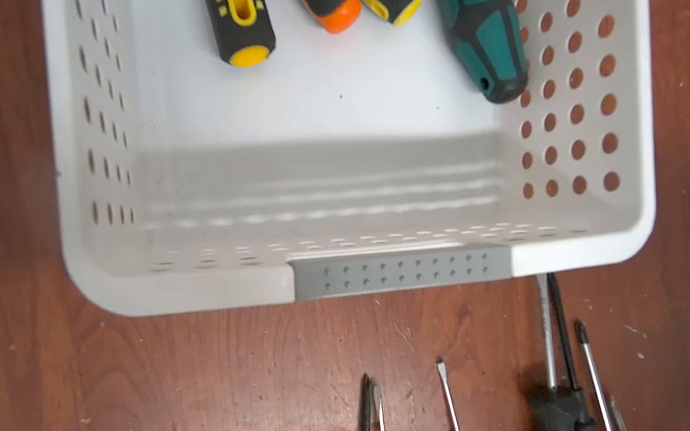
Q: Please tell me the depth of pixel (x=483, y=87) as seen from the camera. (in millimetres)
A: 230 millimetres
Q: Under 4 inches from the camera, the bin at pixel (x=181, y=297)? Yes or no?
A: No
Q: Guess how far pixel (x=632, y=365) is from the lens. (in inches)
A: 10.9 inches
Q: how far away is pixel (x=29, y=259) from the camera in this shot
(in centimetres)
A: 19.0 centimetres
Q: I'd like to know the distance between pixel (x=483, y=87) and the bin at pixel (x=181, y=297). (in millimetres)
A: 178 millimetres
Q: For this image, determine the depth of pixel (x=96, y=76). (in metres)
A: 0.147 metres
